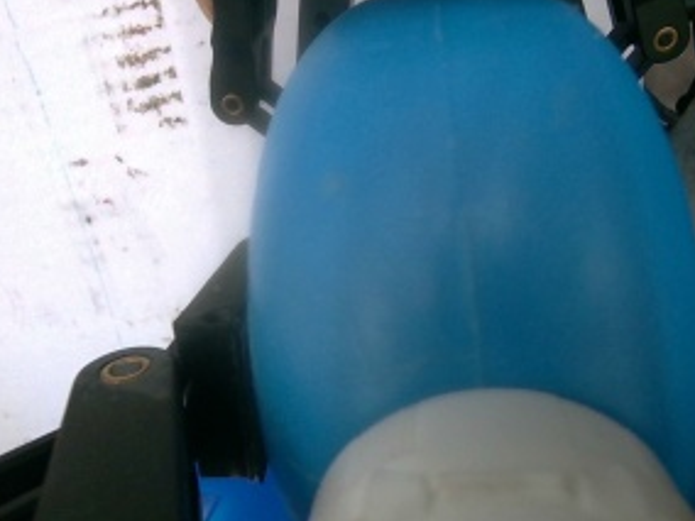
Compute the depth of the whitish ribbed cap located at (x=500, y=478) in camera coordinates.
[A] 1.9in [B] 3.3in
A
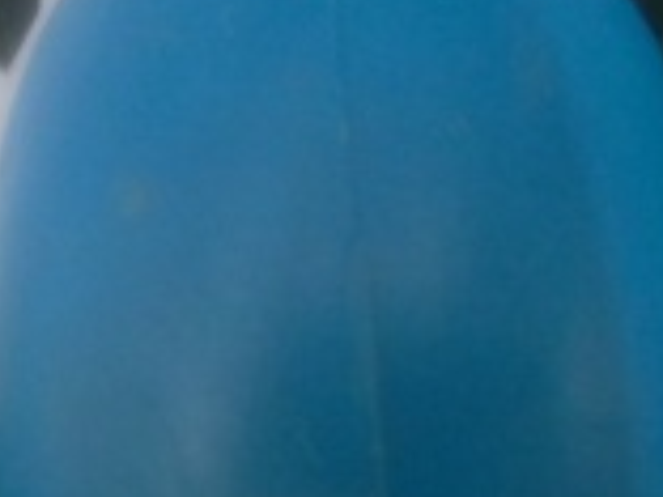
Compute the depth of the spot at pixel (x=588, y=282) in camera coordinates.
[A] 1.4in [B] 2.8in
B
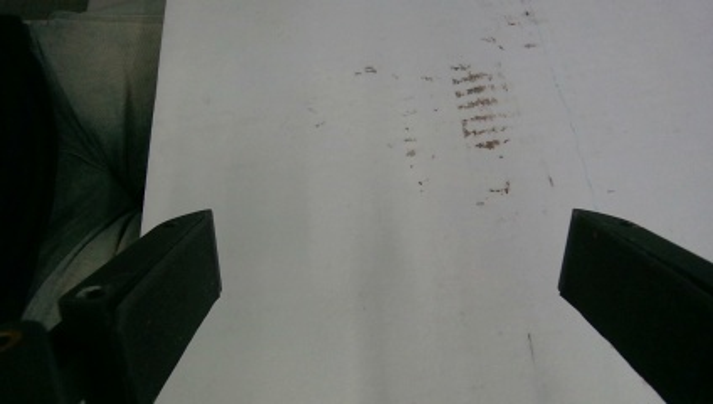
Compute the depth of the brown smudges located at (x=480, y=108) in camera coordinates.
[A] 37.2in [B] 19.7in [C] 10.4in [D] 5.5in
C
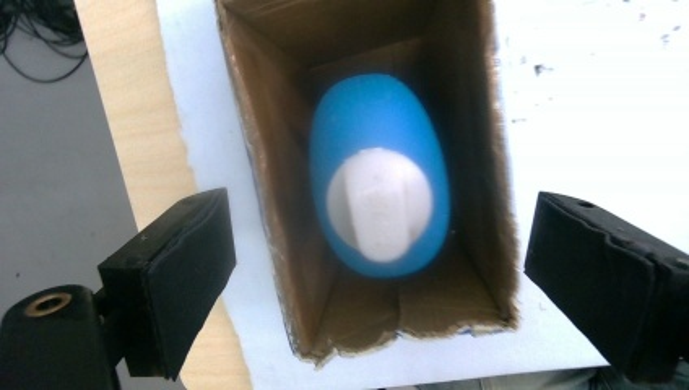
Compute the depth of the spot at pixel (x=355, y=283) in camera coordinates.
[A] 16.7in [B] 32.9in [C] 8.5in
C
